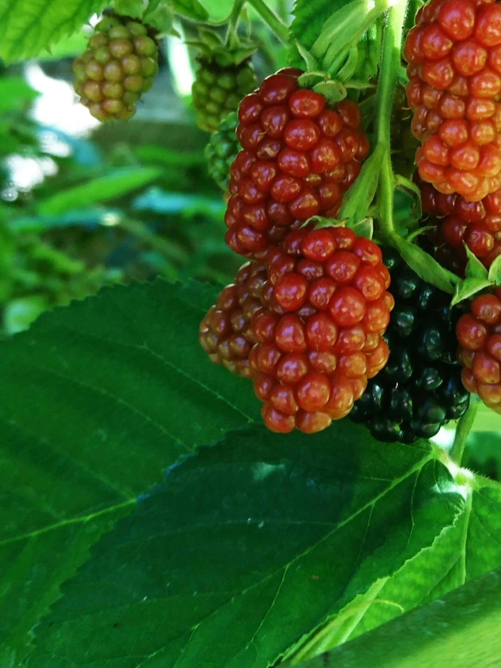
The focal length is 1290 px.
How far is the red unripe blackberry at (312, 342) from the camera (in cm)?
15.3
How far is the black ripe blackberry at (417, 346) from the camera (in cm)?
17.0
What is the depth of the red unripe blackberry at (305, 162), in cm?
16.1
